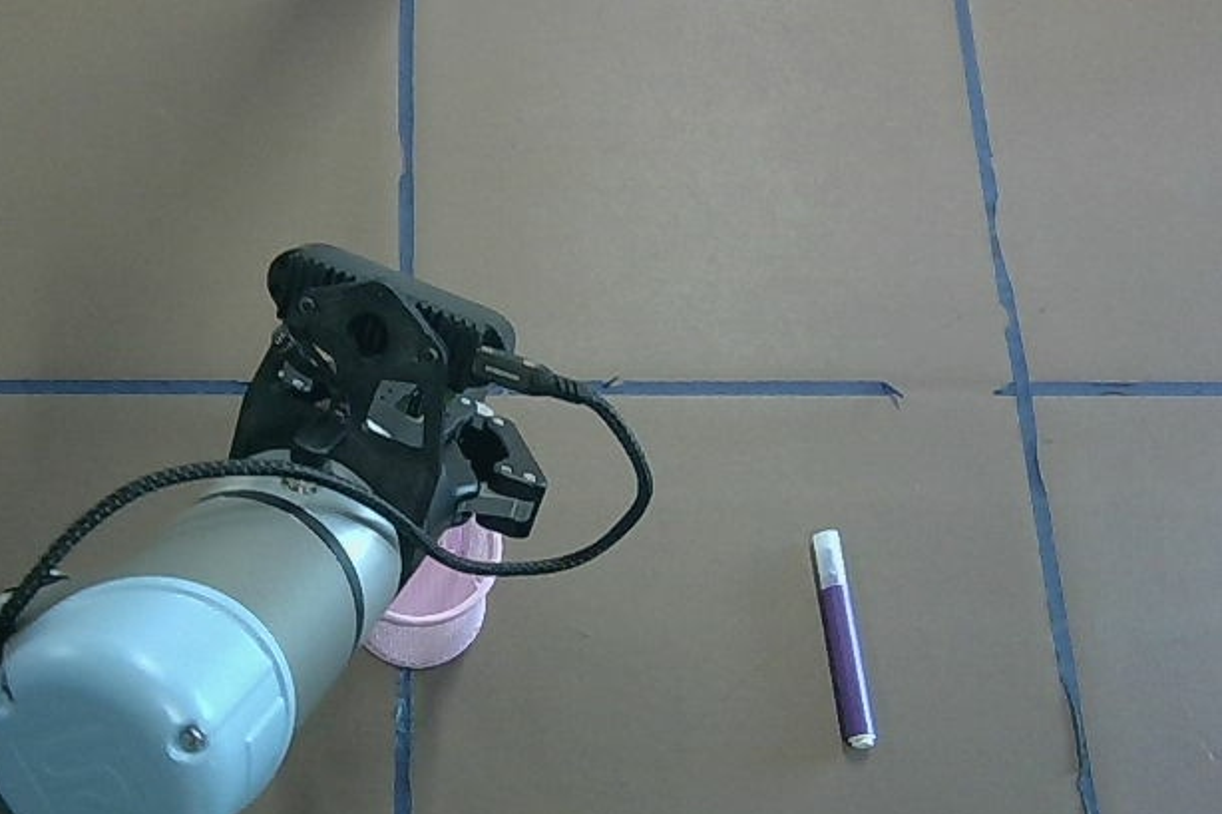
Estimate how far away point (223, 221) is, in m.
0.942
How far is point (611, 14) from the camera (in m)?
1.006
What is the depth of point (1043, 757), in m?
0.817
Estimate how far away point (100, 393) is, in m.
0.895
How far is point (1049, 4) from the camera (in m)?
1.016
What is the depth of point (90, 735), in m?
0.369
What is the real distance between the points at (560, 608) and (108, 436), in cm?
30.6
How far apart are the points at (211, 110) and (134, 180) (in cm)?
7.8
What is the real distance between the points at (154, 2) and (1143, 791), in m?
0.840
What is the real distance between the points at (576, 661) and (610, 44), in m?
0.459
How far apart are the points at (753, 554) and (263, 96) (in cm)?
46.9
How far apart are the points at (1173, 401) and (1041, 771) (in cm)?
26.9
